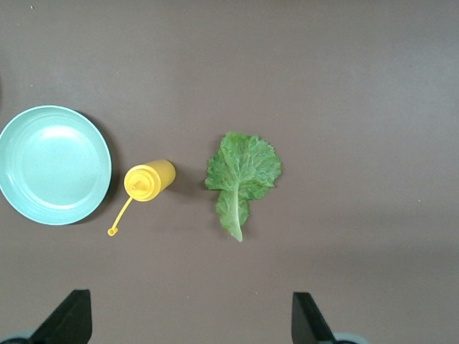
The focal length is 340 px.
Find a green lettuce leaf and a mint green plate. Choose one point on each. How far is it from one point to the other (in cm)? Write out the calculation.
Green lettuce leaf: at (244, 169), depth ≈ 55.6 cm
Mint green plate: at (52, 158), depth ≈ 57.9 cm
Offset in the image plane ≈ 32.3 cm
Depth offset = 57.9 − 55.6 = 2.3 cm
Distance = √(offset in the image plane² + depth offset²) = √(32.3² + 2.3²) = 32.4 cm
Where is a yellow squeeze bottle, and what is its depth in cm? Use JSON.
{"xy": [149, 178], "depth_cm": 43.2}
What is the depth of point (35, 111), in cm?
55.5
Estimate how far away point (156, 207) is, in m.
0.589
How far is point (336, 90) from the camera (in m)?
0.553
